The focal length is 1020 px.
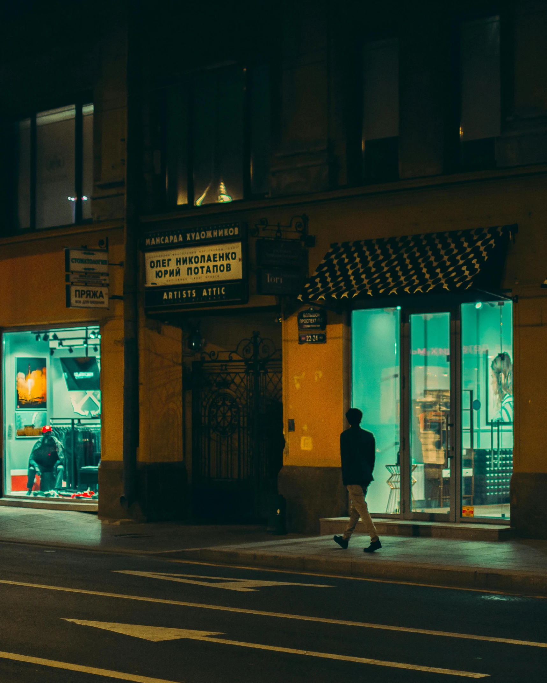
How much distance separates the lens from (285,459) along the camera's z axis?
16469 millimetres

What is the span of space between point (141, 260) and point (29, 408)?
443 cm

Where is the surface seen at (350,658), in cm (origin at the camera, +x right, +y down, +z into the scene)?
(54, 223, 713)

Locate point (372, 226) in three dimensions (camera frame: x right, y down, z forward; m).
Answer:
(1.53, -1.77, 15.65)

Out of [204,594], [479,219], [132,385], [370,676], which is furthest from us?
[132,385]

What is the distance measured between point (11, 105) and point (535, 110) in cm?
1140

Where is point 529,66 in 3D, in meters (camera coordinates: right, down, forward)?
(3.57, -3.85, 14.20)

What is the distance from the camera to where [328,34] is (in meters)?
16.1

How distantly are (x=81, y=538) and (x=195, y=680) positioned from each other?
930cm

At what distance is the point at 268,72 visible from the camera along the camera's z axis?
57.1 ft

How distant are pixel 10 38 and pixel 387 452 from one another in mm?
11879

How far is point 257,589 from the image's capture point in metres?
10.4

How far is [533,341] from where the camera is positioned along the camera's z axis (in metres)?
13.9

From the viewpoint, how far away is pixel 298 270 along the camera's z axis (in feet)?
52.9

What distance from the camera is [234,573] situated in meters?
11.8

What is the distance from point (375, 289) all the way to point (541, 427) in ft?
9.84

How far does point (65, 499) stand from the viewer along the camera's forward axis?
20.0 meters

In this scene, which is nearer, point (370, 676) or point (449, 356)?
point (370, 676)

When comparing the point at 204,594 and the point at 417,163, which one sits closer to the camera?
the point at 204,594

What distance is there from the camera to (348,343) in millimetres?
15820

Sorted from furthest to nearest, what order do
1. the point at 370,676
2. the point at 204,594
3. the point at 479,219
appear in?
the point at 479,219
the point at 204,594
the point at 370,676

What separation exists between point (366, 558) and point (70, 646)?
5.33m
